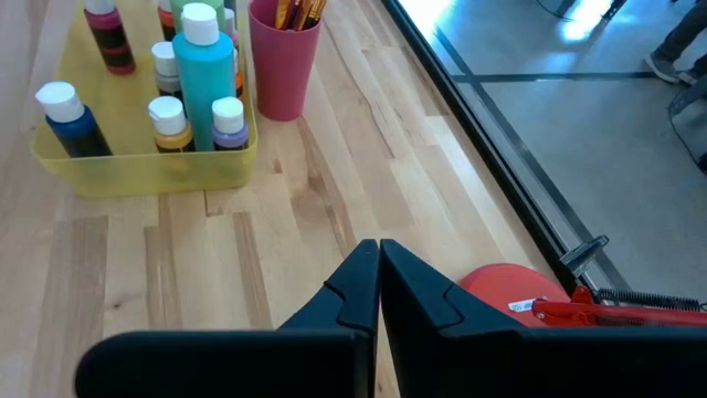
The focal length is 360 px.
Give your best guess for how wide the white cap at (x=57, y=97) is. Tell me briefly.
Close to 2.6 cm.
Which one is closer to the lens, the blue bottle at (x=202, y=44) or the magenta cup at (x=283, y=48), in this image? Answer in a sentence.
The closer one is the blue bottle.
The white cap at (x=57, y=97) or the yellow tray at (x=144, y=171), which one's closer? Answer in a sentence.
Pretty sure it's the white cap.
